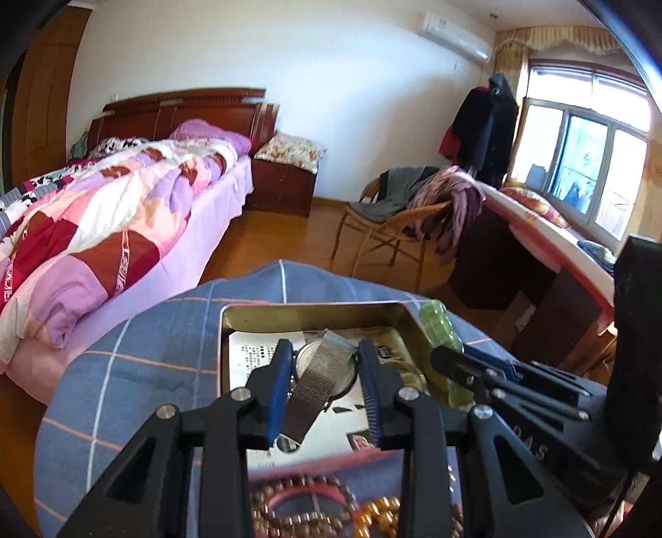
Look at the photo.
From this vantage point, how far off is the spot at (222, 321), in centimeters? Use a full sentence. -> Looking through the camera, the spot at (222, 321) is about 21.3 centimeters away.
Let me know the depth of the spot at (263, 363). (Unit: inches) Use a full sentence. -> The distance between the lens and the spot at (263, 363) is 8.9 inches.
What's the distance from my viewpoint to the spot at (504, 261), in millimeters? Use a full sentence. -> The spot at (504, 261) has a depth from the camera of 1240 millimeters.
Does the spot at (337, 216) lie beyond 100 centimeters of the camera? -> yes
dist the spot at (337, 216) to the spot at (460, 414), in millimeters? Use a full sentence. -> Going straight from the spot at (337, 216) to the spot at (460, 414) covers 2246 millimeters.
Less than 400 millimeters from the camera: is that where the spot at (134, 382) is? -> yes
